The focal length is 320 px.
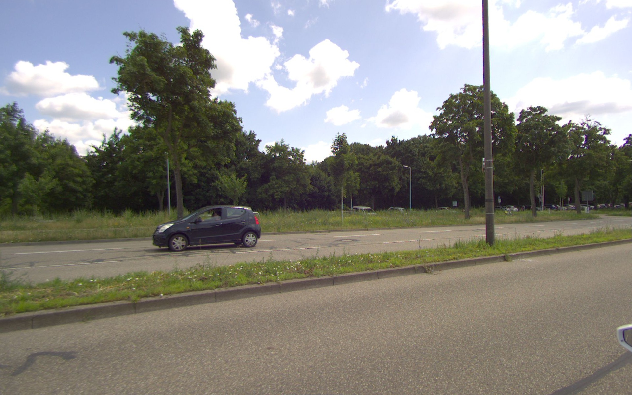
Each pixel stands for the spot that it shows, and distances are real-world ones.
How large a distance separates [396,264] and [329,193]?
42.0m

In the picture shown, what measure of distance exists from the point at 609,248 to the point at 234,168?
131 ft

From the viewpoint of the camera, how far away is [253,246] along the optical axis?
446 inches

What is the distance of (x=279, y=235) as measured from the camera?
39.7ft

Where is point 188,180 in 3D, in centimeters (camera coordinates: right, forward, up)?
(-1345, 3351, 191)

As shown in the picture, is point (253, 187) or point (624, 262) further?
point (253, 187)

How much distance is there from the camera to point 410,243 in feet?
38.6

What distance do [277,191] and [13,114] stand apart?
2549 centimetres

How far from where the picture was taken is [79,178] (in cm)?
3162

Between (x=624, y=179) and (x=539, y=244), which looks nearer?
(x=539, y=244)

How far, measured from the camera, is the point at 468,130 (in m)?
28.8

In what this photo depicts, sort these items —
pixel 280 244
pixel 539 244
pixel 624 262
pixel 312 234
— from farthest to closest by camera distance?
pixel 312 234 > pixel 280 244 > pixel 539 244 > pixel 624 262

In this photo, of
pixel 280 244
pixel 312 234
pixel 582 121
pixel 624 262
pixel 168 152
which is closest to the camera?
pixel 624 262

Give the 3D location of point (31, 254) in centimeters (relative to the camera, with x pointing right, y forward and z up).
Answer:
(-861, 973, -159)

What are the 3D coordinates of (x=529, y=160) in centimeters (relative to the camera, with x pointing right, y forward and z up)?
(2329, 3574, 414)

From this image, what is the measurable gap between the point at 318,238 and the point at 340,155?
8.80 m

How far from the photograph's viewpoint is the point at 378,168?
4542 centimetres

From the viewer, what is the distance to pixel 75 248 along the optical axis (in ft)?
37.3

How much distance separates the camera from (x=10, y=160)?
26.7 meters

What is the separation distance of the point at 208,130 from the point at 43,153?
21.6 meters

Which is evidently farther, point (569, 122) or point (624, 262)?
point (569, 122)

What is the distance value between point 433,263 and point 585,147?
47163 millimetres

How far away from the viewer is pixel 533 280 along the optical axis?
6.06m
